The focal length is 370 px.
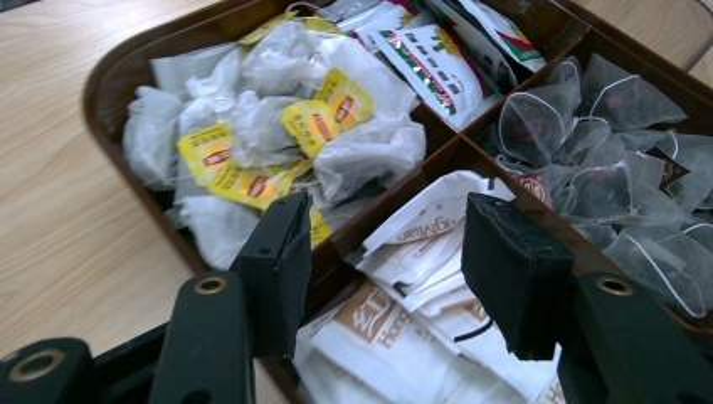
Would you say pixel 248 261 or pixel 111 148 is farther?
pixel 111 148

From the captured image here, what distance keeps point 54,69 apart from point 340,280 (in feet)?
0.74

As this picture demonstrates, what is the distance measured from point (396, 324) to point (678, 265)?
12.7 centimetres

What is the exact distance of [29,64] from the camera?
228mm

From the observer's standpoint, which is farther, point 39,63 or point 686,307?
point 39,63

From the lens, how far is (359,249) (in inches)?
6.87

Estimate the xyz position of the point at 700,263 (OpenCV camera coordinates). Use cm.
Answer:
(14.7, 2.7, 15.4)

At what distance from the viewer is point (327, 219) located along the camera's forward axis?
0.553 ft

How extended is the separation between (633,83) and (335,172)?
17.7 cm

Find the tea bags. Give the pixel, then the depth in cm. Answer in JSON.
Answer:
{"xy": [278, 127], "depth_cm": 16.1}

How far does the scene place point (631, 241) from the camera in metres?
0.17

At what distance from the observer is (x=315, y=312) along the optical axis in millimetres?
167

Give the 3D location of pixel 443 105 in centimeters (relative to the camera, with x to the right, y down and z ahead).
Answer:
(4.4, -4.8, 18.1)

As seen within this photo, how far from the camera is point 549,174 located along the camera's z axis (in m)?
0.18

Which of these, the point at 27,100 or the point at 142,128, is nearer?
the point at 142,128

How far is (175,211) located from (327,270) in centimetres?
6.9

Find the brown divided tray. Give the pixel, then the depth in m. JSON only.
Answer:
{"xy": [108, 76], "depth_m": 0.153}

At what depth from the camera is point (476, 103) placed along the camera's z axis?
0.20 m

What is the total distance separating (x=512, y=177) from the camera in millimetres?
161
